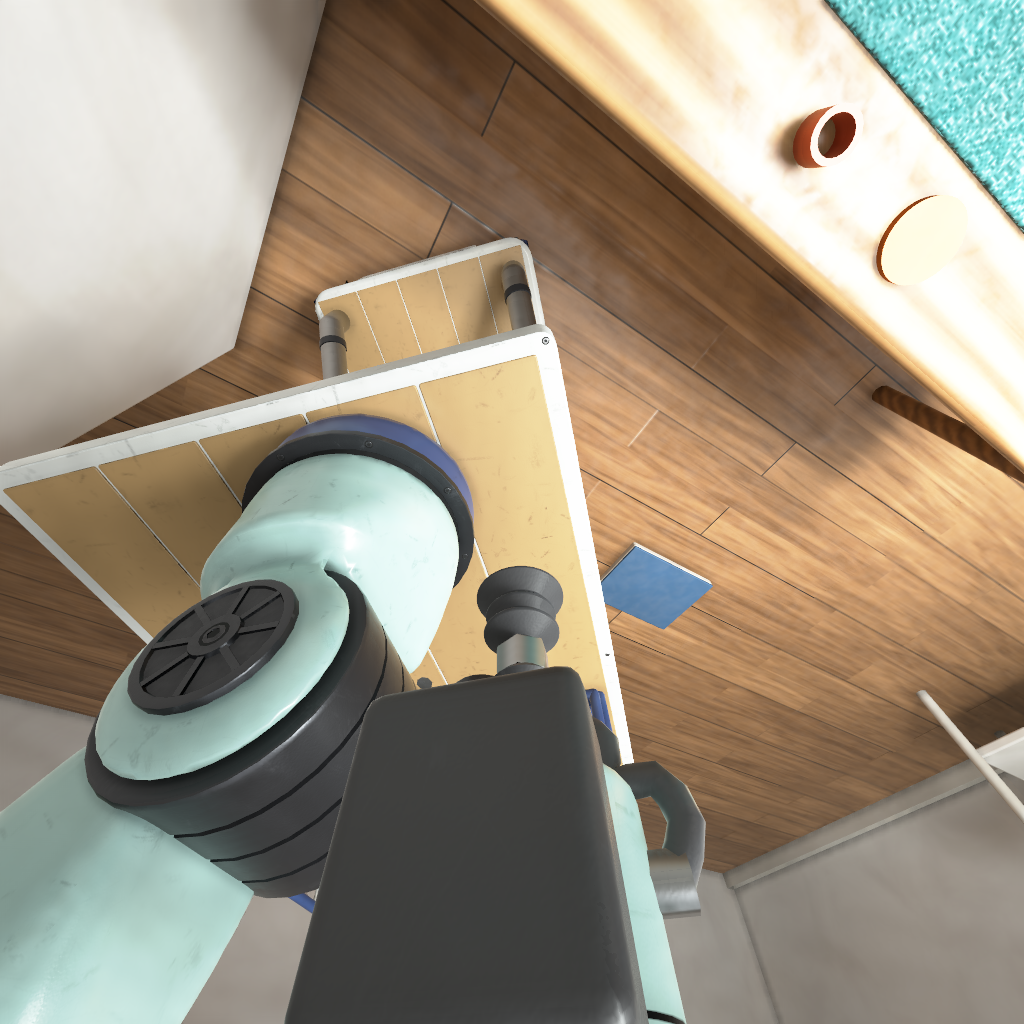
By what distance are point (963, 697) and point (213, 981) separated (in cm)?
349.9

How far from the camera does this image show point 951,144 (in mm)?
430

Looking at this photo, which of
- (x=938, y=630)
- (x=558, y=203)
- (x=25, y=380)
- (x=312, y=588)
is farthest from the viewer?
(x=938, y=630)

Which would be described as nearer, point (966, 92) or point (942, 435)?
point (966, 92)

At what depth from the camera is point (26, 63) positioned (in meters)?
0.441

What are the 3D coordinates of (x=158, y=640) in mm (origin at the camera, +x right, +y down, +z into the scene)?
(-155, 56, 203)

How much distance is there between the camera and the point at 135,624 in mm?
462

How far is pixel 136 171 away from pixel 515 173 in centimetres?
73.0

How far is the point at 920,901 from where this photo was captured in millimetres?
2551

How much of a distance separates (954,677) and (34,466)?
10.232 feet

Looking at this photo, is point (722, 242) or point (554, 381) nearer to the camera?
point (554, 381)

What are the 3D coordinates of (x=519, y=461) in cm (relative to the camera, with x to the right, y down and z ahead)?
(0.6, -4.0, 36.6)

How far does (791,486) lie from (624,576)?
2.063ft

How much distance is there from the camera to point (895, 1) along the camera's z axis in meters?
0.375

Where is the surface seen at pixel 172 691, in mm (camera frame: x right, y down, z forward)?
(-130, 69, 178)

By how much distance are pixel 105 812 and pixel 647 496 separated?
1.514m

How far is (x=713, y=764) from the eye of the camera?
8.366ft

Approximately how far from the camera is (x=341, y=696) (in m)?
0.183

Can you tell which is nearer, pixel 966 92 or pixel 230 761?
pixel 230 761

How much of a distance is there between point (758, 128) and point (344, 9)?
0.954 meters

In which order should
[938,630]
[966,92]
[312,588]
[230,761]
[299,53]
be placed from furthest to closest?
[938,630] → [299,53] → [966,92] → [312,588] → [230,761]

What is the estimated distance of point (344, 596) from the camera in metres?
0.219

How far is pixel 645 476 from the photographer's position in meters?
1.502
